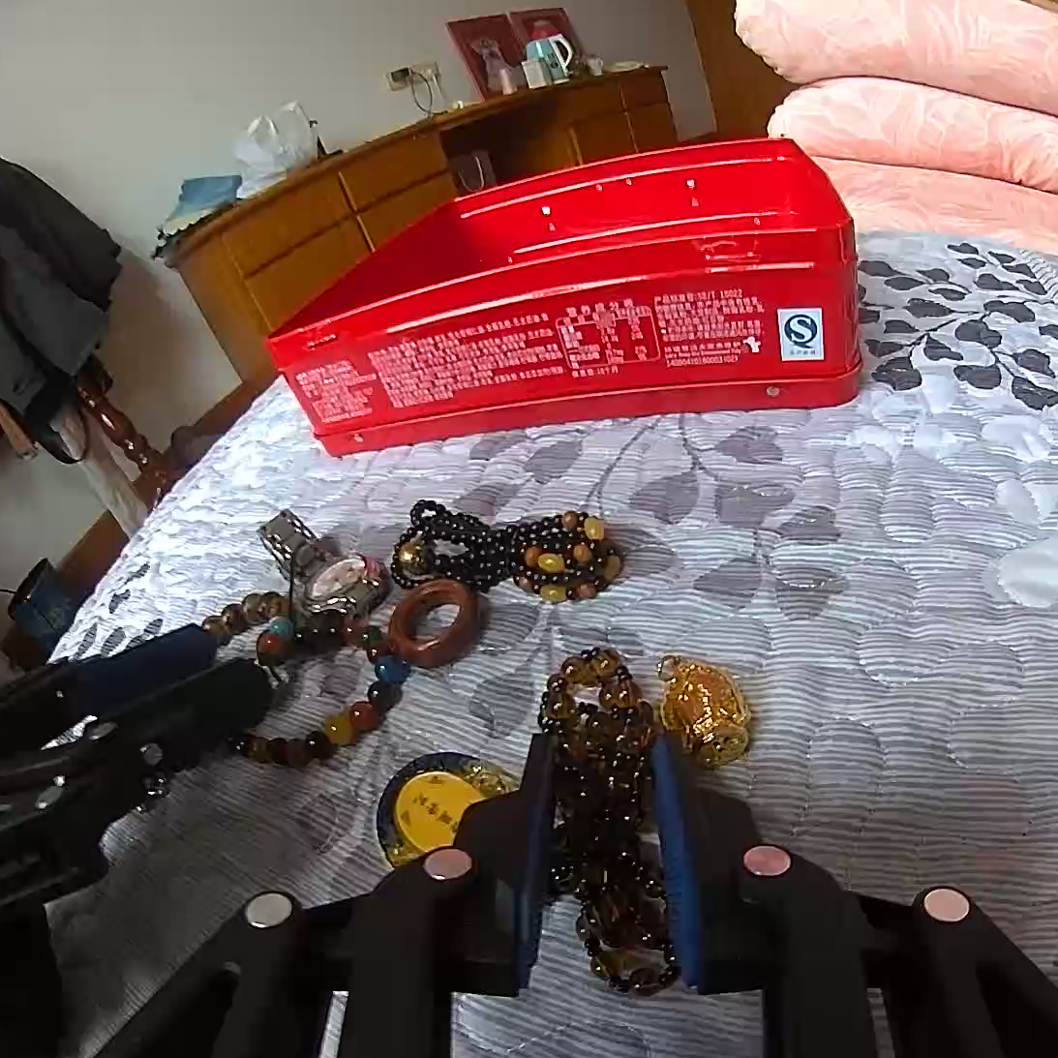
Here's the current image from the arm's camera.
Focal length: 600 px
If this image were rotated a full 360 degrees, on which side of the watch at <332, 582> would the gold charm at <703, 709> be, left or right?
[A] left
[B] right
B

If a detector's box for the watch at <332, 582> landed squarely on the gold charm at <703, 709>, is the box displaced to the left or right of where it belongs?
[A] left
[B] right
B

